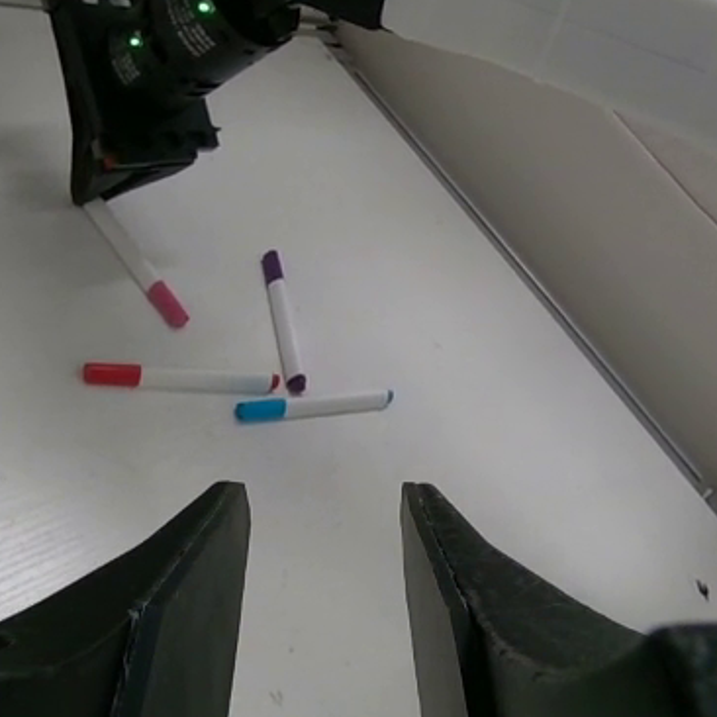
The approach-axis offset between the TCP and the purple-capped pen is 348mm.
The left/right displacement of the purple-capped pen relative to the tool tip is 49mm left.
